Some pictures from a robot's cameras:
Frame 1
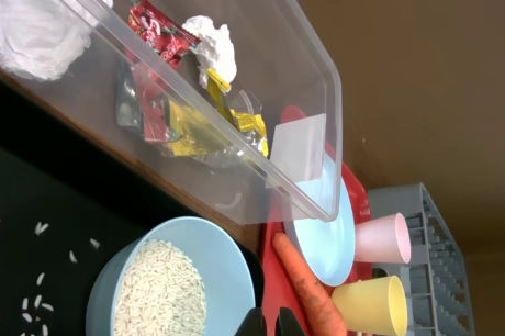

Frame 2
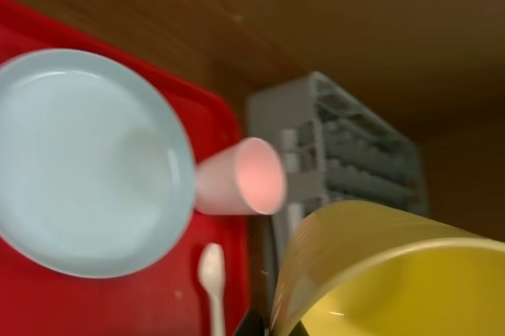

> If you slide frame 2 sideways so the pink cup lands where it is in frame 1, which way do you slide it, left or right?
Right.
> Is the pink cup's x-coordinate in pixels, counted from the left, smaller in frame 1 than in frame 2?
No.
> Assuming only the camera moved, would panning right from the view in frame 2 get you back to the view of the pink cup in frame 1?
No.
